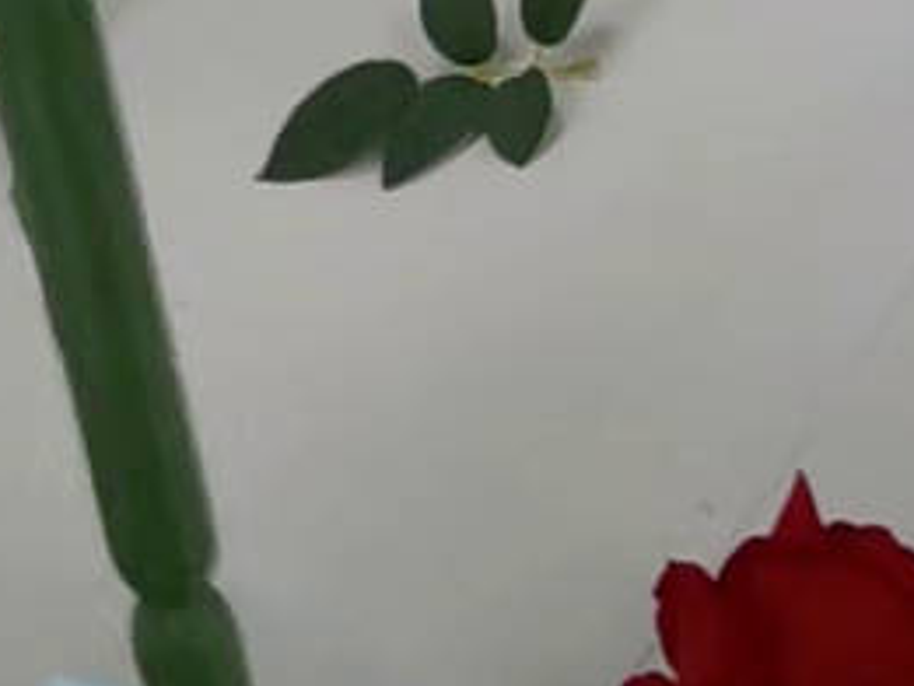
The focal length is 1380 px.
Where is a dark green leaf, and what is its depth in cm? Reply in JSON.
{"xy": [351, 113], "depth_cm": 54.9}
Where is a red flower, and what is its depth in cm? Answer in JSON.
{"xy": [807, 652], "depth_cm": 26.4}
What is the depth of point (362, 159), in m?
0.540
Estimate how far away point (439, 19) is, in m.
0.552
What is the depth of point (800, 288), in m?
0.407
